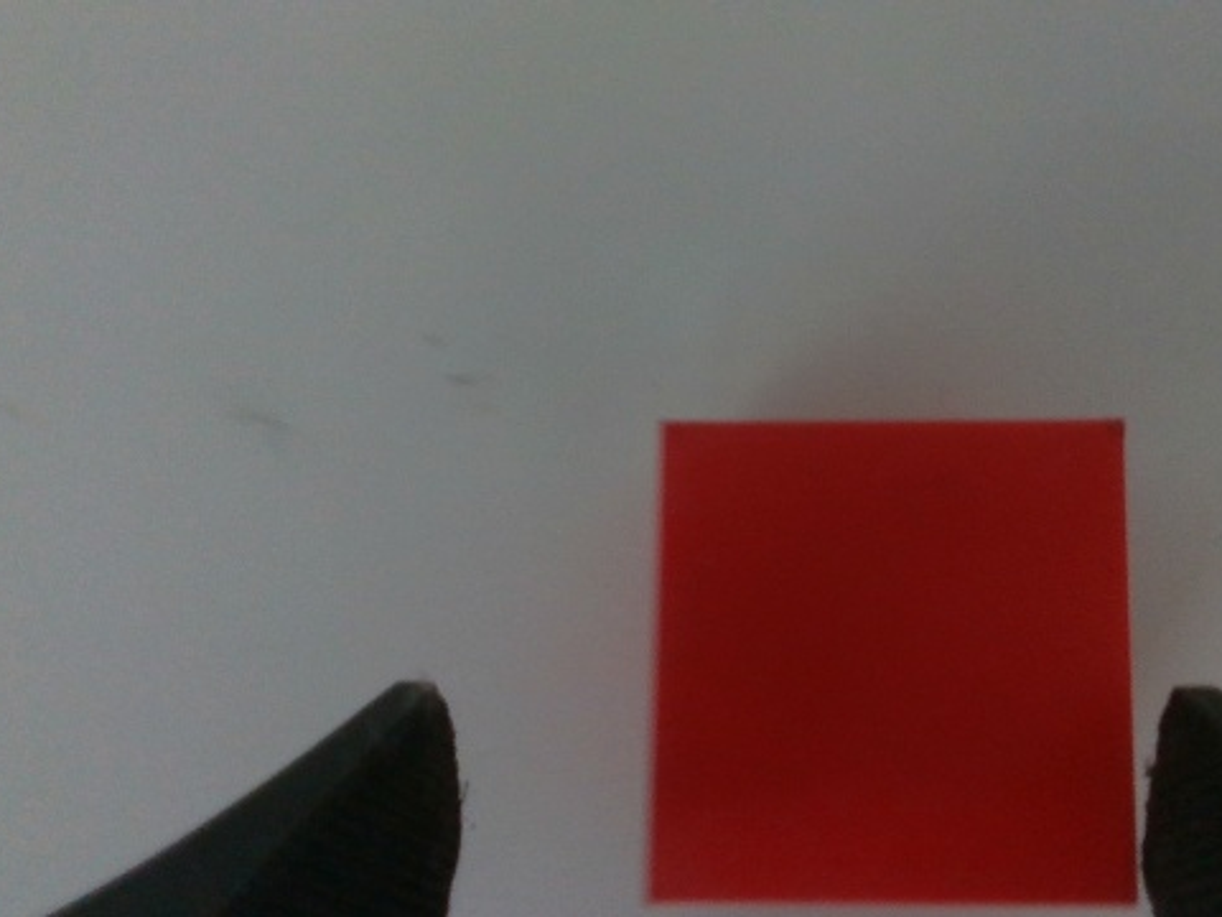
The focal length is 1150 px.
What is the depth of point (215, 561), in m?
0.172
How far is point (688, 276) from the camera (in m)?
0.174
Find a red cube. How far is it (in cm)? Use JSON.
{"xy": [889, 655], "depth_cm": 12.0}
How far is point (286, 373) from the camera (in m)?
0.174
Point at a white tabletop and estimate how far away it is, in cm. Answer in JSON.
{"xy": [309, 304], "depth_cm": 17.5}
